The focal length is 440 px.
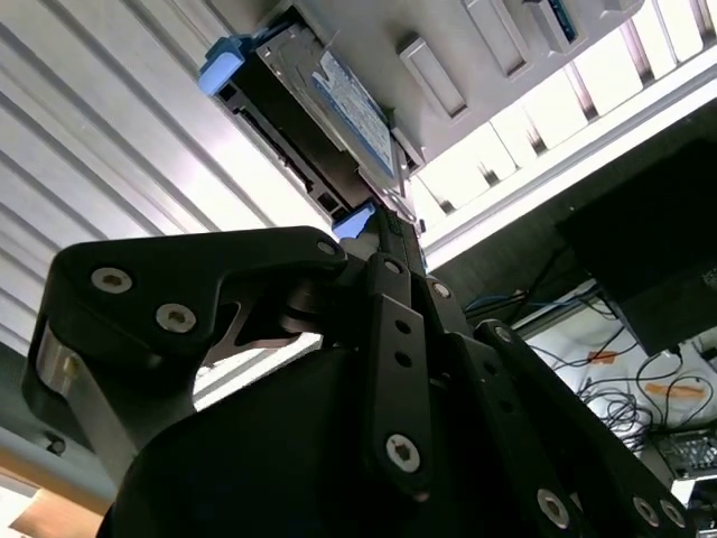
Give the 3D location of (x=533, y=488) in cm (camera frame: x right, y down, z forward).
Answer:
(2.7, 3.4, 6.7)

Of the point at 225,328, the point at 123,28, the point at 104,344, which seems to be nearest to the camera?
the point at 104,344

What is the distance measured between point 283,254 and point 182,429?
0.162 ft

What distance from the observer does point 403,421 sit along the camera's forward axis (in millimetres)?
70

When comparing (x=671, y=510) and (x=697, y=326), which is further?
(x=697, y=326)

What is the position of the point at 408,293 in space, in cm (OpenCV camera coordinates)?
(1.3, 0.7, 11.4)

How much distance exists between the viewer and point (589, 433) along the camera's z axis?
3.52 inches

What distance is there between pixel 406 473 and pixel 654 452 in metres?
1.995

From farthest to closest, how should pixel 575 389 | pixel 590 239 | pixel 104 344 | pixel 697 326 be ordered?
pixel 575 389 → pixel 590 239 → pixel 697 326 → pixel 104 344

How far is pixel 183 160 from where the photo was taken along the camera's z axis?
12.99 inches

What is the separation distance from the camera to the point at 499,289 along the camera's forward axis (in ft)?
4.672

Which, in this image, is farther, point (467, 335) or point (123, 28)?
point (123, 28)

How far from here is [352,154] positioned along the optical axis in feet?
0.561

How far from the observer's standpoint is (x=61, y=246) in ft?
1.208

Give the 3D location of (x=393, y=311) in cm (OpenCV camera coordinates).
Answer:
(0.8, 1.0, 9.6)

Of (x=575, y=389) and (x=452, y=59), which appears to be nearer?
(x=452, y=59)

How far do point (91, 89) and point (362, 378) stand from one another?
0.322m

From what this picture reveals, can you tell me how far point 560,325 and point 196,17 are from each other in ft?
4.263

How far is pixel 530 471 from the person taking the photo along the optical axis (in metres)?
0.070

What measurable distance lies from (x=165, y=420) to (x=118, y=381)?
0.40 inches

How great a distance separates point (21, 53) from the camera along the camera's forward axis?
290mm

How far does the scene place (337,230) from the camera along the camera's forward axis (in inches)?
7.20

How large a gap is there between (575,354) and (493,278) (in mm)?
349
